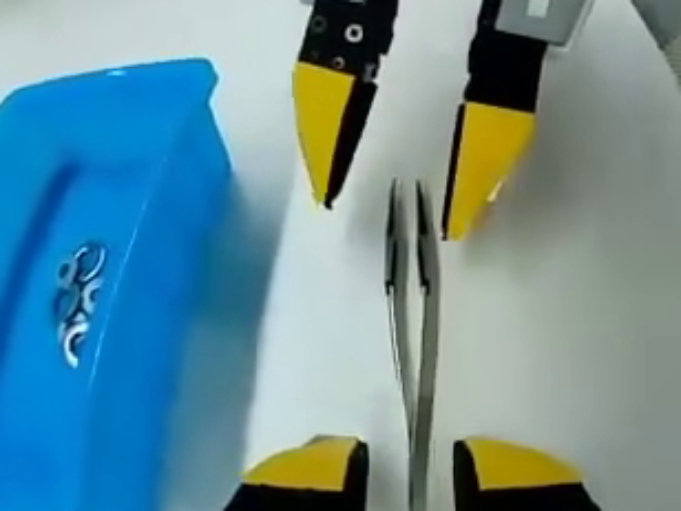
How far is the point at (113, 251) from me, looking through this camera? Roughly is fine.
Answer: Depth: 18 cm.
How far is the tweezers @ (423, 392) from me, looking through this camera? Roughly is fine.
Answer: Depth: 14 cm.
How far is the point at (169, 313) from me, looking through this camera? Roughly is fine.
Answer: Depth: 14 cm.
How far is the point at (348, 421) from me, looking through this camera? Roughly is fine.
Answer: Depth: 14 cm.
